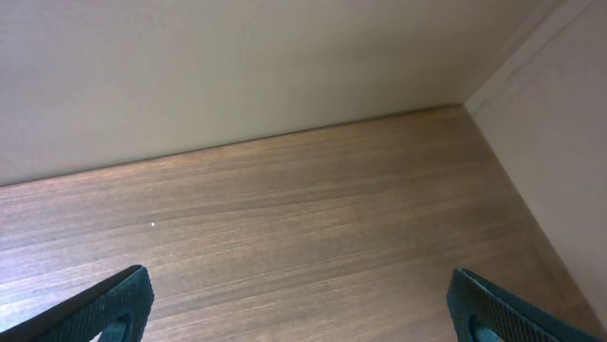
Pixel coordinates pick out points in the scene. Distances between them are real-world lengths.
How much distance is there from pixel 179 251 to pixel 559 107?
0.608 metres

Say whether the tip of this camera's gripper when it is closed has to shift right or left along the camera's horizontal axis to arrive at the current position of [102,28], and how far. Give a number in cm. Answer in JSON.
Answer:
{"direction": "left", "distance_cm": 18.2}

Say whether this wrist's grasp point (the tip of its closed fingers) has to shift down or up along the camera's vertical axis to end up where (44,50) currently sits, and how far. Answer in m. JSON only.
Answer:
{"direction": "up", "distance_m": 0.145}

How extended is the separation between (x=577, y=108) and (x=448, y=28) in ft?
0.755

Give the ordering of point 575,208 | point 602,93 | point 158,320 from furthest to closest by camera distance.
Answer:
point 575,208 > point 602,93 > point 158,320

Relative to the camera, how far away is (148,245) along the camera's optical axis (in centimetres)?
42.8

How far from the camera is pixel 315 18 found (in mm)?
343

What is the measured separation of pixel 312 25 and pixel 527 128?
423 mm

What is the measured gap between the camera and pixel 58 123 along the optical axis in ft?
1.204

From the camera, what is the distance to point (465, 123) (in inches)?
24.16

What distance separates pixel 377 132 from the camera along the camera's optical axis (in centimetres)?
57.2

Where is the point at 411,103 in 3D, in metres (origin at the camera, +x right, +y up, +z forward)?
(0.207, 0.125, 0.576)

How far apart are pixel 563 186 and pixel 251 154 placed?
0.503 meters

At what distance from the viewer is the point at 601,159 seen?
1.418 ft

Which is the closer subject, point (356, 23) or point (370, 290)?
point (356, 23)

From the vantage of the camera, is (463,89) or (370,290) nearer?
(370,290)

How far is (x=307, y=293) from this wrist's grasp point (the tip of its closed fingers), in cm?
36.1

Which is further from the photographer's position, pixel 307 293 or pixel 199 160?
pixel 199 160

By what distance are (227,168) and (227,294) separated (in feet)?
0.623

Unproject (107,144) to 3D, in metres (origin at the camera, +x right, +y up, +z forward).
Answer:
(-0.271, 0.035, 0.429)

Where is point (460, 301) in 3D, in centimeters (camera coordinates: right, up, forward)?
(4.6, -3.8, 8.8)

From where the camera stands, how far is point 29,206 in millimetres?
429

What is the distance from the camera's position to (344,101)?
0.505 m

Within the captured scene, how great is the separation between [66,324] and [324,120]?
1.647 feet

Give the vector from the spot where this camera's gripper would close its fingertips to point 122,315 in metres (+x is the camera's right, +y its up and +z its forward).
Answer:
(-0.047, -0.004, -0.015)

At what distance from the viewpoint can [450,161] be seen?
56.7 cm

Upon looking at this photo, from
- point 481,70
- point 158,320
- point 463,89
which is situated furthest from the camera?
point 463,89
